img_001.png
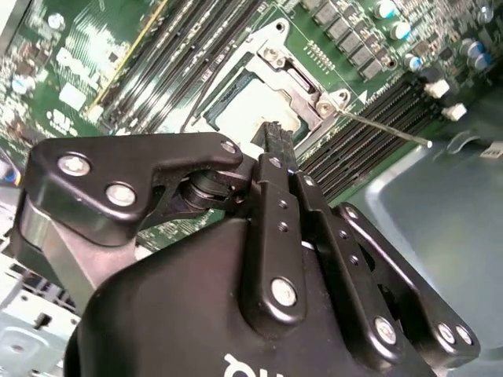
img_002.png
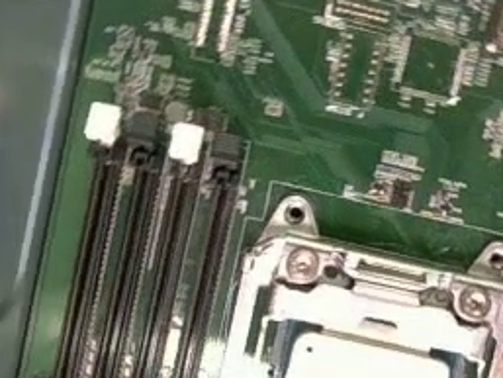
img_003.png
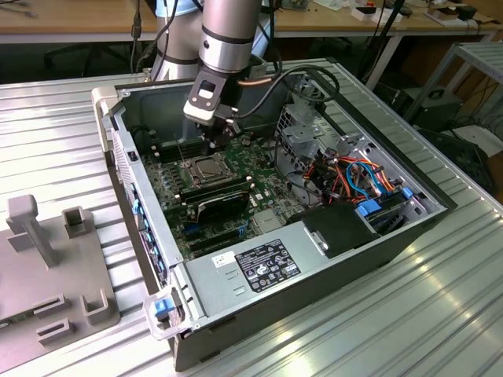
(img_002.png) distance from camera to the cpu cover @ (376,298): 19.8 cm.
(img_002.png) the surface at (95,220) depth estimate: 20.5 cm.
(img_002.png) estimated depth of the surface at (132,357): 20.9 cm.
